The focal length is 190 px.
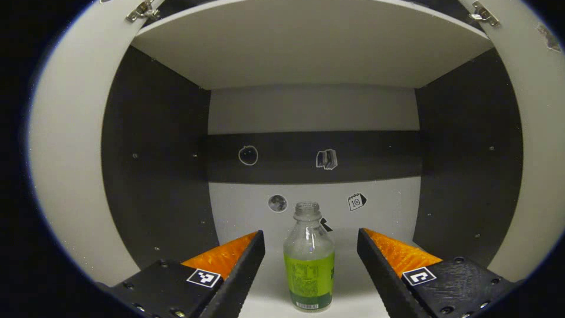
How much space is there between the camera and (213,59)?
245 millimetres

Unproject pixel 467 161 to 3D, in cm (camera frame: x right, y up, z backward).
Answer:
(29.2, -1.1, -19.7)

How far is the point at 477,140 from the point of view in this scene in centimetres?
16.9

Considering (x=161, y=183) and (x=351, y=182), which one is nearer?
(x=161, y=183)

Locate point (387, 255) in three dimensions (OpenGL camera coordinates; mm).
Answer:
(66, -76, -99)

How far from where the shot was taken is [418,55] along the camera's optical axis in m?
0.195

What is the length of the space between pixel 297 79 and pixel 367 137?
19.8cm

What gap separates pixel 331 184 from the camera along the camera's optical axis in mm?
381

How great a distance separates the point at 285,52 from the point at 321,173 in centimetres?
26.5

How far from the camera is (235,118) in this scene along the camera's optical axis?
0.392 meters

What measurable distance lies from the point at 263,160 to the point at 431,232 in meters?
0.409

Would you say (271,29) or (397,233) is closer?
(271,29)

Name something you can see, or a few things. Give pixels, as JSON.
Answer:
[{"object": "clear bottle", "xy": [310, 259]}]

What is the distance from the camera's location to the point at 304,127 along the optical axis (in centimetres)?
37.9

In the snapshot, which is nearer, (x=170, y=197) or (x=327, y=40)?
(x=327, y=40)

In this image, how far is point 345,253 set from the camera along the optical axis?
1.269 ft

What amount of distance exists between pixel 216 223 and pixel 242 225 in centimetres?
6.7

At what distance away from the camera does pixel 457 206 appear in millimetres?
216
